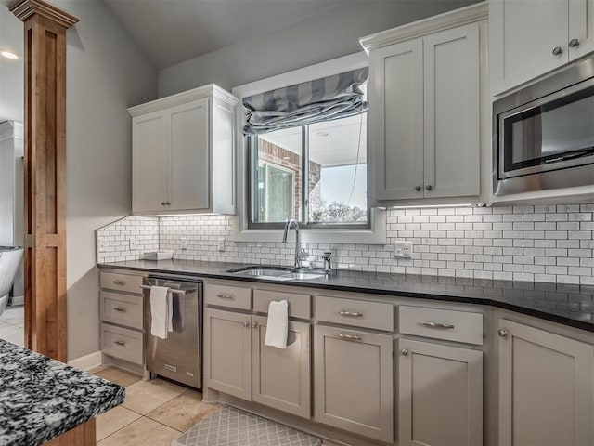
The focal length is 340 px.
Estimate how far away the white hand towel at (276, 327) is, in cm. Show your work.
Endpoints: (282, 300), (277, 348)
Physical span: about 29.2 cm
Span in the image = sqrt((282 - 277)^2 + (348 - 300)^2) = 48 px
Depth = focal length * physical span / span in the image = 340 * 29.2 / 48 = 206.8 cm
